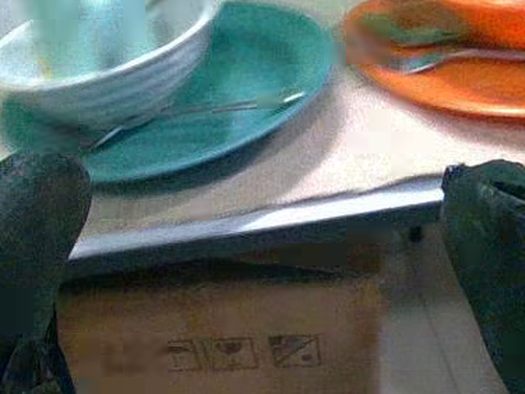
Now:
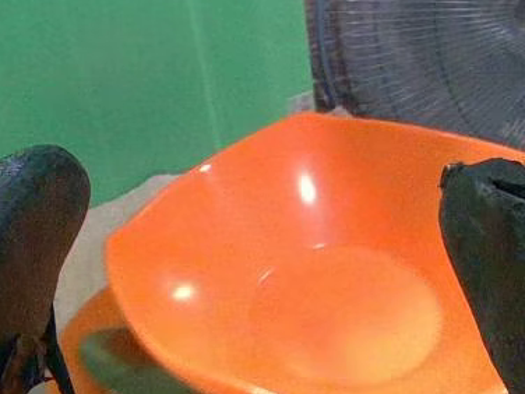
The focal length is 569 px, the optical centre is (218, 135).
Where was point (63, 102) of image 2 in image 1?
out of view
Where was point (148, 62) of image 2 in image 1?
out of view
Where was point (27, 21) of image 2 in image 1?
out of view
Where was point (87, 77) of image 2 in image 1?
out of view
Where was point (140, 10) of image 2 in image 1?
out of view
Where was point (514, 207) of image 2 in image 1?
on the gripper
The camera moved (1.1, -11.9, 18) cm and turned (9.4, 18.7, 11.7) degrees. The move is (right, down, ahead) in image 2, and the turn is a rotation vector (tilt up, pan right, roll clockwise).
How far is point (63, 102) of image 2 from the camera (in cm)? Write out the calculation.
Same point in image 1: out of view, so can't triangulate
Depth by eye ≈ 35.6 cm
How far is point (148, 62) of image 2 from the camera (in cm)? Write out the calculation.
Same point in image 1: out of view, so can't triangulate
Depth by eye ≈ 36.8 cm
